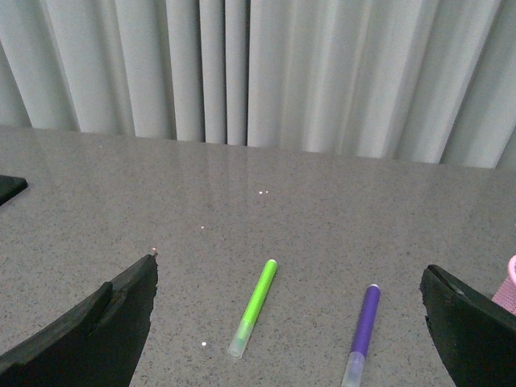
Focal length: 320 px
> In 3D, how far are the fingertips from the pen seen at 237,347 (m)? Return JSON.
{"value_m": 0.253}
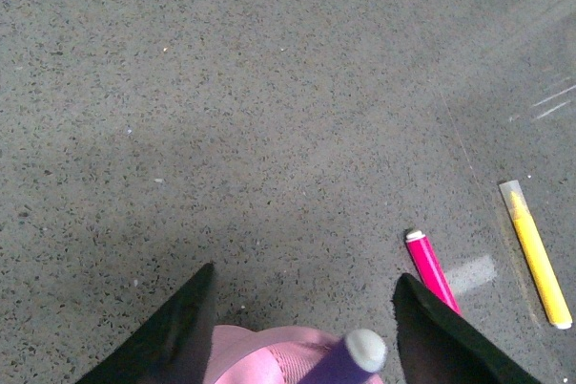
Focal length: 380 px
> In 3D, how far are the fingertips from the yellow marker (m)? Return JSON.
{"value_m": 0.305}
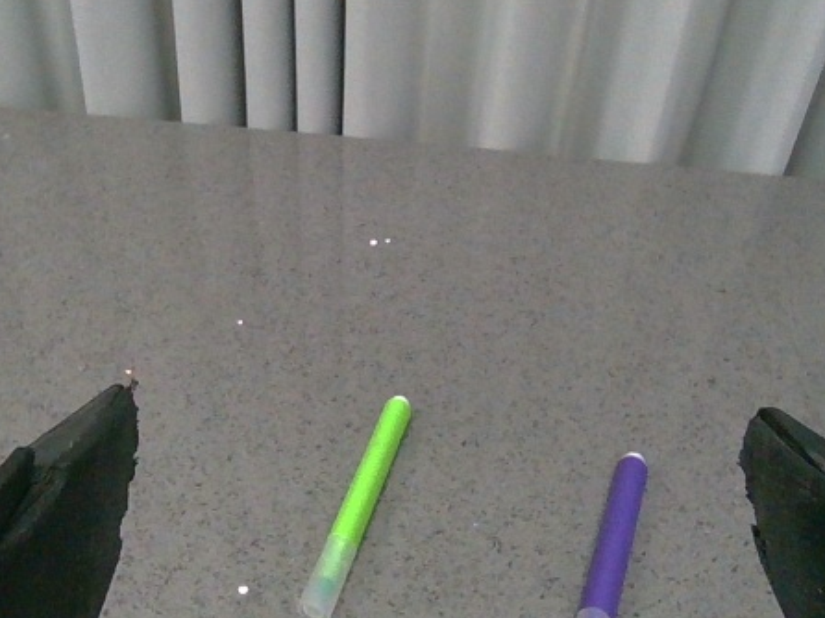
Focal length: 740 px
> In 3D, how far are the fingertips from the pen seen at 328,576 (m)? Return JSON.
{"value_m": 0.256}
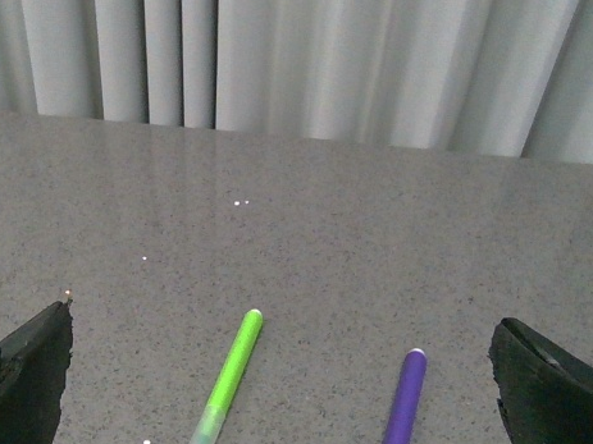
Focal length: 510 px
> In 3D, how far are the fingertips from the pen seen at 201,442 (m)? Return JSON.
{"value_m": 0.254}
